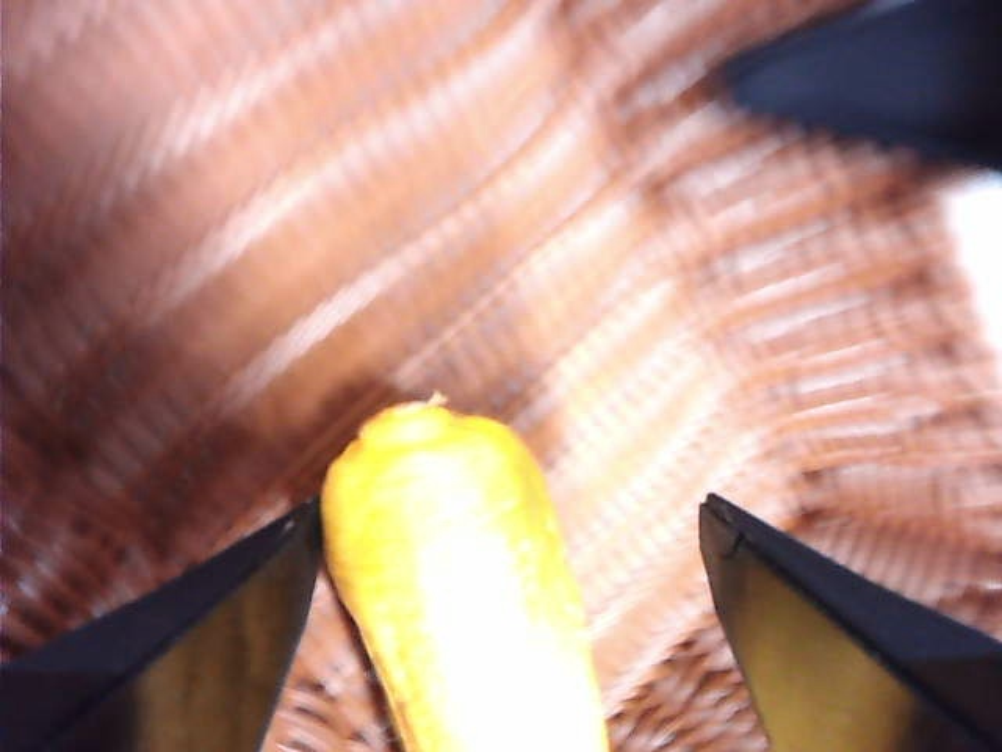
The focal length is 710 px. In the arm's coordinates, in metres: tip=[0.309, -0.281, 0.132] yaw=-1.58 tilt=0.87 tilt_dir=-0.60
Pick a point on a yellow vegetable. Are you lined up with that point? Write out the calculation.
Yellow vegetable: at (454, 580)
Where the gripper would land if lowered vertically: (512, 520)
Offset right in the picture ≈ -0.011 m
Offset up in the picture ≈ -0.011 m
Picture right, in the arm's axes = (cos(yaw), sin(yaw)) = (cos(-1.58), sin(-1.58)) = (-0.009, -1.000)
Picture up, in the arm's axes = (-sin(yaw), cos(yaw)) = (1.000, -0.009)
Move = offset right · picture right + offset up · picture up = -0.011 · (-0.009, -1.000) + (-0.011) · (1.000, -0.009) = (-0.011, 0.011) m
New position = tip + move = (0.309, -0.281) + (-0.011, 0.011) = (0.298, -0.270) m
Distance to move = √((-0.011)² + 0.011²) = 0.016 m
Lined up (within 0.02 m)? 0.016 < 0.02, so yes
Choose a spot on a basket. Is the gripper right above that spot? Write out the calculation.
Basket: at (293, 215)
Where the gripper would land if lowered vertically: (512, 520)
Offset right in the picture ≈ -0.041 m
Offset up in the picture ≈ 0.063 m
Picture right, in the arm's axes = (cos(yaw), sin(yaw)) = (cos(-1.58), sin(-1.58)) = (-0.009, -1.000)
Picture up, in the arm's axes = (-sin(yaw), cos(yaw)) = (1.000, -0.009)
Move = offset right · picture right + offset up · picture up = -0.041 · (-0.009, -1.000) + 0.063 · (1.000, -0.009) = (0.063, 0.040) m
New position = tip + move = (0.309, -0.281) + (0.063, 0.040) = (0.372, -0.241) m
Distance to move = √(0.063² + 0.040²) = 0.075 m
Lined up (within 0.02 m)? 0.075 ≥ 0.02, so no
